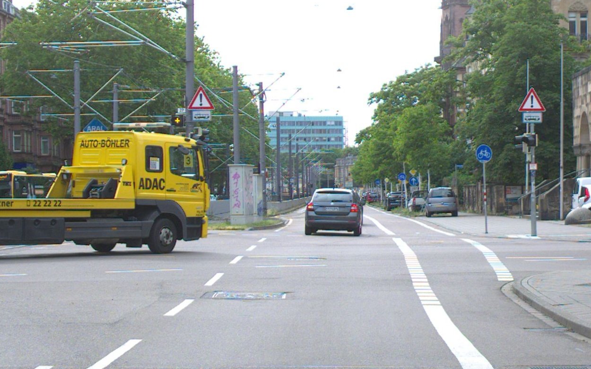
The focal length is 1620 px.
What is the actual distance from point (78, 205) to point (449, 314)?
14372 millimetres

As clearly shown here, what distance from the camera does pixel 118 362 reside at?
13764 mm

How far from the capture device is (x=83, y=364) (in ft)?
44.6

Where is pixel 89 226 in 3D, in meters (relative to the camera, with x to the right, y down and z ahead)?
(-4.22, 0.86, 33.33)

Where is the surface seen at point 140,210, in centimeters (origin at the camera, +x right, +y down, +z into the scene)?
(-335, 57, 3519)

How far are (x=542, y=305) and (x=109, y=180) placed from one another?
15110 mm

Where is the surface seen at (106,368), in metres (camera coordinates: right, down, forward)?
(-1.53, 1.48, 13.19)

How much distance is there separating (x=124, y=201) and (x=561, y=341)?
61.4ft

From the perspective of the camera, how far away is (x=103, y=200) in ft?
110

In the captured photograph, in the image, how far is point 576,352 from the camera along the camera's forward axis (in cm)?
1497

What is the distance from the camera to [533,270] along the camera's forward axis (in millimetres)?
28343

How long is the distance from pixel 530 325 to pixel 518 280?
7.41 m

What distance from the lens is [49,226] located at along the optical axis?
3260cm

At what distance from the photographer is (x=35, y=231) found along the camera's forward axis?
32356mm

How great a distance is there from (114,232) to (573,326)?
16647 mm

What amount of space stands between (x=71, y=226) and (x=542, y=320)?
15408mm

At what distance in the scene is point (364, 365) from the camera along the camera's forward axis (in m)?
13.6

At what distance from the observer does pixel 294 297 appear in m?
22.5
